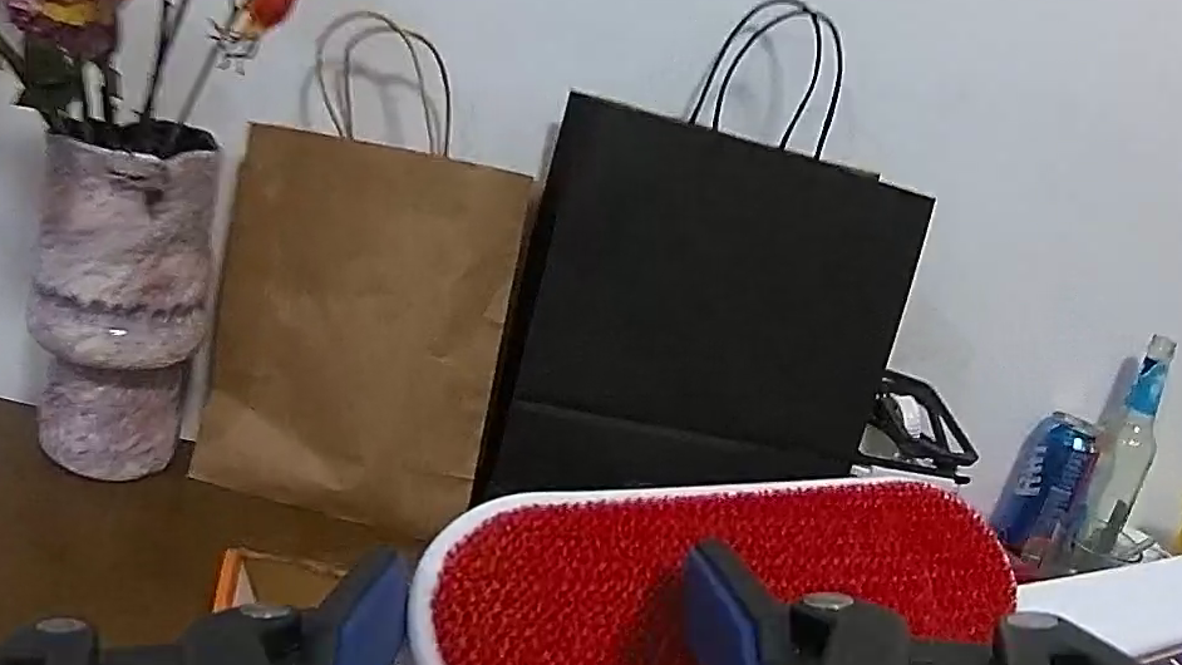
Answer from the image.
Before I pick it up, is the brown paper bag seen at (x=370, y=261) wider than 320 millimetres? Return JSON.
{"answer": false}
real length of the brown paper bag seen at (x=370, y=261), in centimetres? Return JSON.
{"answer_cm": 34.3}
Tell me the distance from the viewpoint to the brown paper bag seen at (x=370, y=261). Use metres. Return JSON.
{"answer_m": 0.625}
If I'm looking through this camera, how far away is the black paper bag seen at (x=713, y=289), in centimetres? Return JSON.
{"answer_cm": 60.2}
